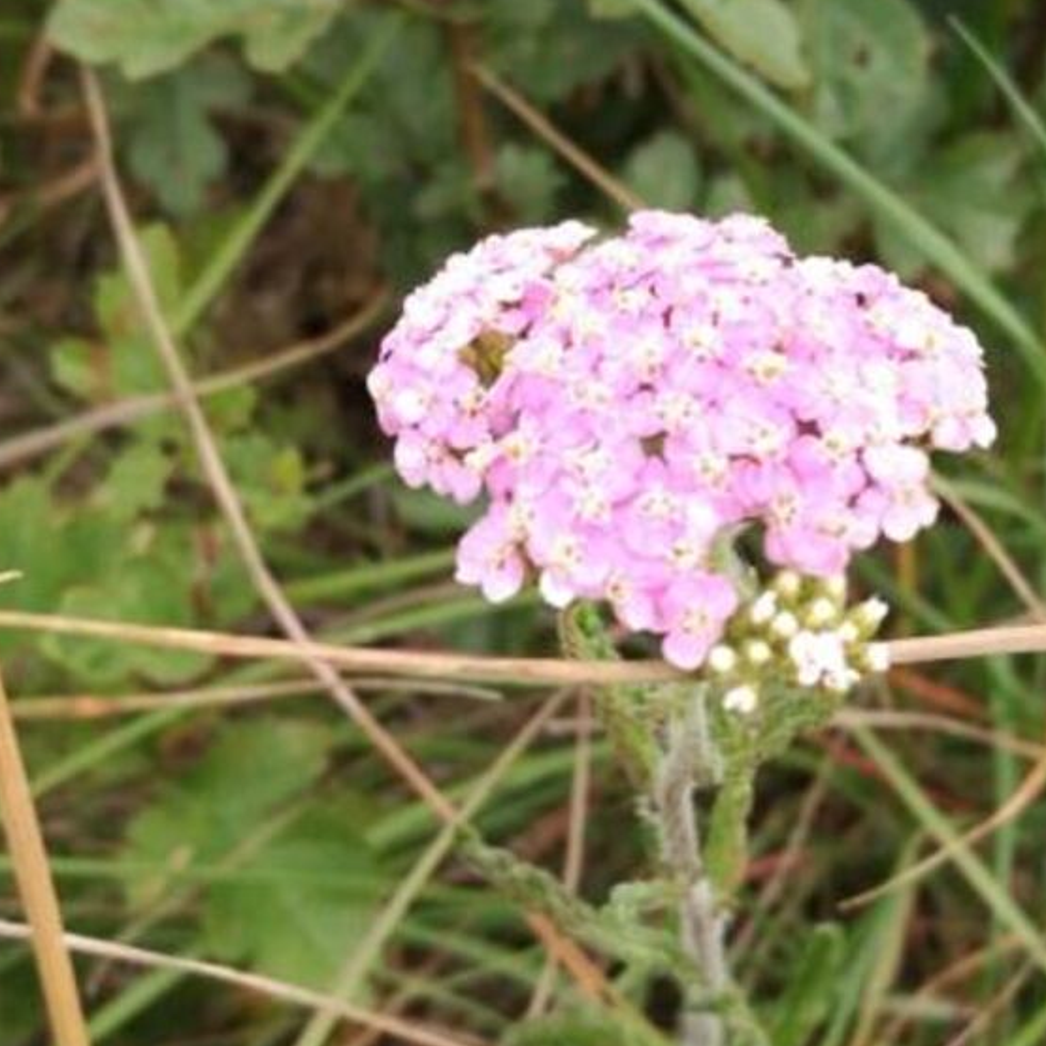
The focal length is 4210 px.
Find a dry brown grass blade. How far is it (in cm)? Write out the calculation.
Pixel: (253, 549)
Edges: (83, 72), (592, 994)
Span in pixels = sqrt((592 - 83)**2 + (994 - 72)**2) = 1053 px
Actual span ~ 14.0 cm
Depth = focal length * actual span / span in pixels = 4210 * 14.0 / 1053 = 56.0 cm
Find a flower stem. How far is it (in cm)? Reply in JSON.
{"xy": [702, 947], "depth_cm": 49.6}
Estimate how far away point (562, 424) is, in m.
0.45
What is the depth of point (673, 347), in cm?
44.6
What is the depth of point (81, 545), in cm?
59.8
